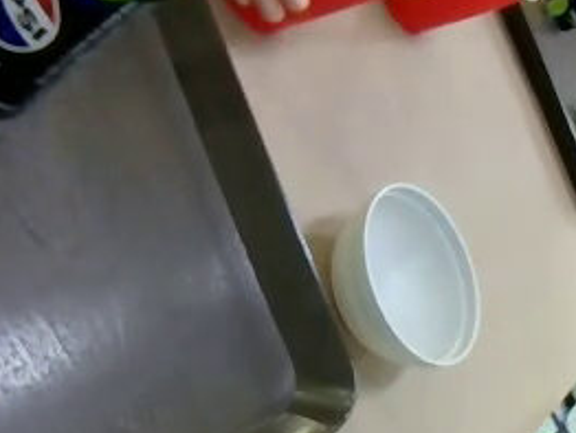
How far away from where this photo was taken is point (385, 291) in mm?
493

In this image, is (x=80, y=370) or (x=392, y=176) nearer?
(x=80, y=370)

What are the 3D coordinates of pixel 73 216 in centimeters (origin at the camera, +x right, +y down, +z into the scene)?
(-9.8, -0.1, 35.7)

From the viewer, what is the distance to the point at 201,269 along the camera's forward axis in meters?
0.403

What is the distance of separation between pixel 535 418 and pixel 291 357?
10.85 inches

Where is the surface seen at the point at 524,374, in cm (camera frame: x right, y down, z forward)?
(18.8, 12.6, 60.9)

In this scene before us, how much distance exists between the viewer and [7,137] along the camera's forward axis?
342 mm

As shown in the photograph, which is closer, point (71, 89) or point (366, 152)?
point (71, 89)

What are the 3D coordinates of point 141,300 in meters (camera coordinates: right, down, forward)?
(-0.070, 0.038, 0.372)

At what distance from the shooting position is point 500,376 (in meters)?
0.583

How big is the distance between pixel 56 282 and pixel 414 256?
0.248m

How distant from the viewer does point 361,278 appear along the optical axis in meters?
0.435

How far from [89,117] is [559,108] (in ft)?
1.808

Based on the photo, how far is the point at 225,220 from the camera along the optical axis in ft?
1.398

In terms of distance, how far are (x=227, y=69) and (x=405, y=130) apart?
20.3cm

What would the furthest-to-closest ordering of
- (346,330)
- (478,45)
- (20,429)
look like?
(478,45)
(346,330)
(20,429)

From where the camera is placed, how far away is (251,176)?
1.394 feet

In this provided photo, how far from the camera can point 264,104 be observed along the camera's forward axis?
1.581ft

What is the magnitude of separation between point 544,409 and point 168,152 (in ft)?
1.269

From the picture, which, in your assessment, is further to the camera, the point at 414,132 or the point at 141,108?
the point at 414,132

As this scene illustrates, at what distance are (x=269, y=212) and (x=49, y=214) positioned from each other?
0.124 meters

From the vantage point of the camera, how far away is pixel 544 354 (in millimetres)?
643

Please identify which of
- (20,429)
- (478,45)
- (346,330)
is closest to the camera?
(20,429)
